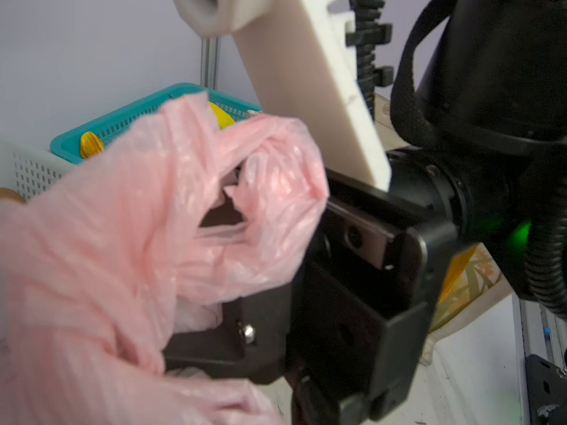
Q1. In gripper terms, how much left/right and up/down until the tool tip points at the handles seen at (x=285, y=174)?
A1. Right by 0.009 m and up by 0.066 m

Q2. I want to know how far the handles seen at (x=285, y=174) is from the camera.
A2. 0.067 m

